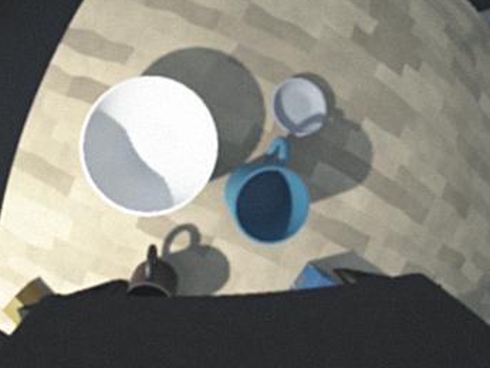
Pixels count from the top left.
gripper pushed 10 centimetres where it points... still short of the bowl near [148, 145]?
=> yes
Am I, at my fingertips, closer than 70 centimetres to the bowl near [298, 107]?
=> yes
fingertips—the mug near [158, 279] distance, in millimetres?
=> 238 millimetres
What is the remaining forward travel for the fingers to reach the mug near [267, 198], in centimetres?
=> 26.4 centimetres
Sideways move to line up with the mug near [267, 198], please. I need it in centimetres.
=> right: 7.3 centimetres
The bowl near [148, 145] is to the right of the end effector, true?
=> no
